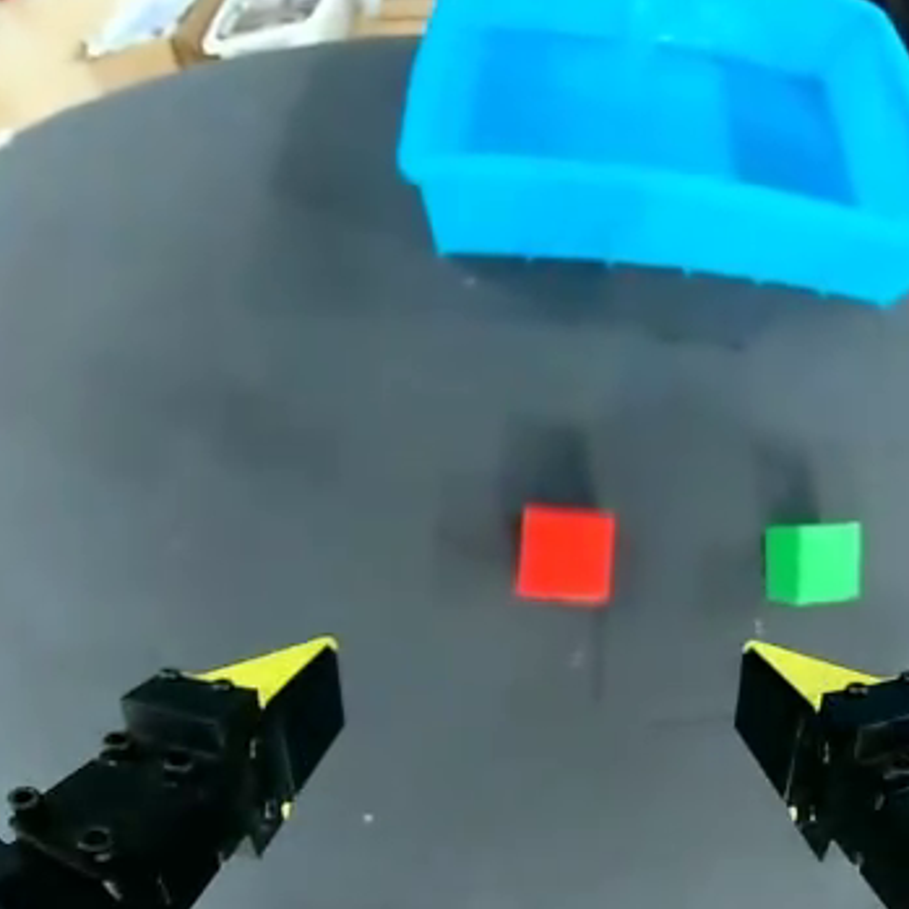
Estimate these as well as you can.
Suppose a caption reads 'the green cube at pixel (813,563) appears on the right side of the red cube at pixel (563,566)'. Is the caption correct?
Yes.

Does the red cube at pixel (563,566) sit sideways between the green cube at pixel (813,563) and the image's left edge?
Yes.

Measured horizontally, which side edge of the photo is a longer distance from the blue box at pixel (639,102): right or left?
Left.

